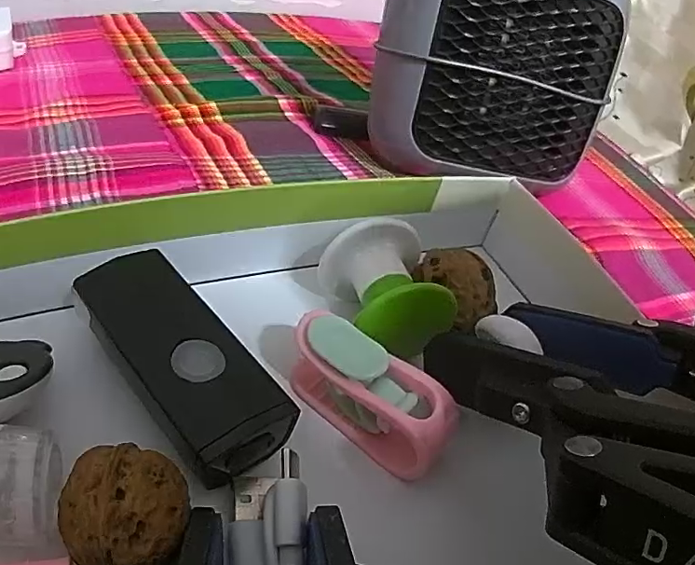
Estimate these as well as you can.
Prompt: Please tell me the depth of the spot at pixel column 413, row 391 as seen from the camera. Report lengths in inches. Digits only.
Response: 5.7

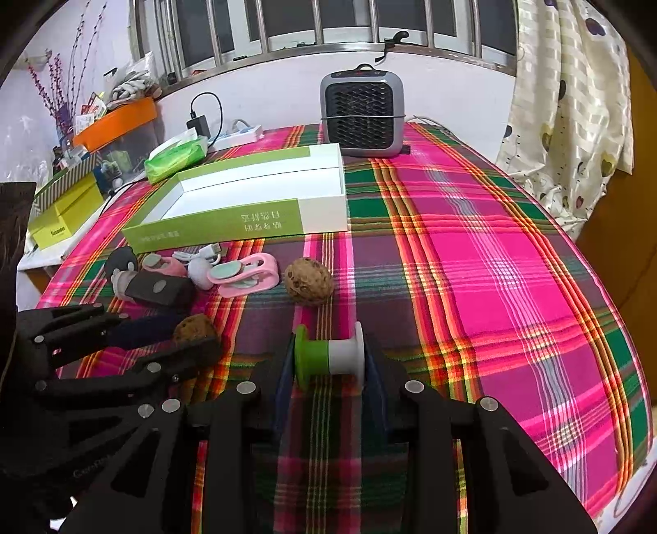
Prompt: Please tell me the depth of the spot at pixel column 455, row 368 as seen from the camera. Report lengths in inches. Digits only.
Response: 4.7

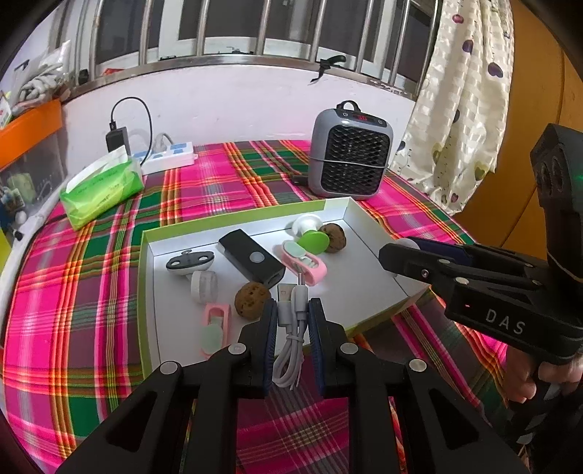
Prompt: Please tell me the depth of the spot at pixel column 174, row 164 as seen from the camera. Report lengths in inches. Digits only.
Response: 13.8

